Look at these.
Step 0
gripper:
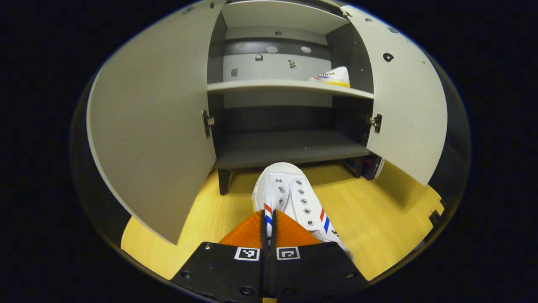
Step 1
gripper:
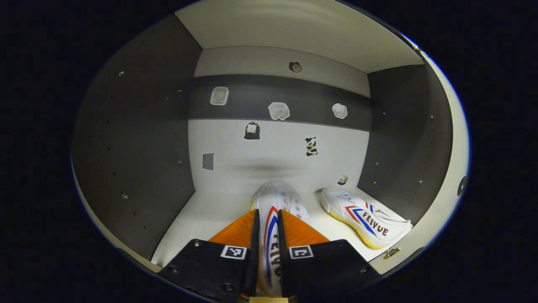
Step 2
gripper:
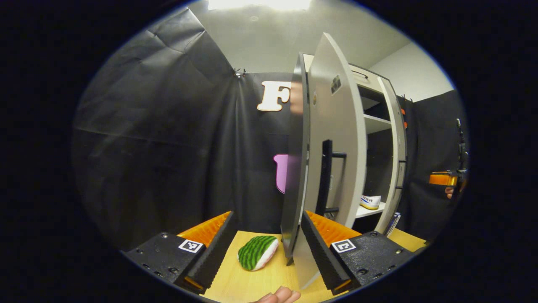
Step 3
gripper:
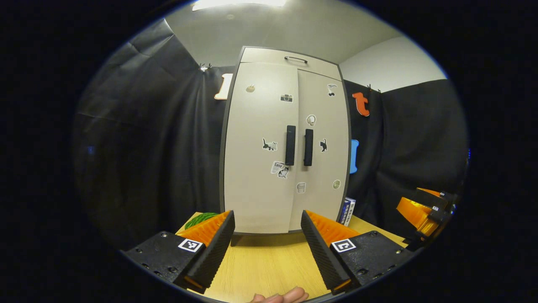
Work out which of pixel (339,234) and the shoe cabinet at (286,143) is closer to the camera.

Pixel (339,234).

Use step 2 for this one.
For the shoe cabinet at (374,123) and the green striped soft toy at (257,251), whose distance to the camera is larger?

The shoe cabinet.

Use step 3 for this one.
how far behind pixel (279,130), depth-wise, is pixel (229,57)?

502 millimetres.

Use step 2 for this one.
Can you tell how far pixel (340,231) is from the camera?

86 millimetres.

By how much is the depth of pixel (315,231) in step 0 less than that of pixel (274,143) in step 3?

302 millimetres.

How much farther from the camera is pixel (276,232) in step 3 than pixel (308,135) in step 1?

107 millimetres.

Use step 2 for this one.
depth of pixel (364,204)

454 millimetres.

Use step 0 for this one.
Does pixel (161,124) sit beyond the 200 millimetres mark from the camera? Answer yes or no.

No.

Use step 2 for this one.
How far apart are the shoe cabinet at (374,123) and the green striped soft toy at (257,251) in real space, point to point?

830 millimetres.

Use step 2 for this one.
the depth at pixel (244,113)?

910 millimetres.

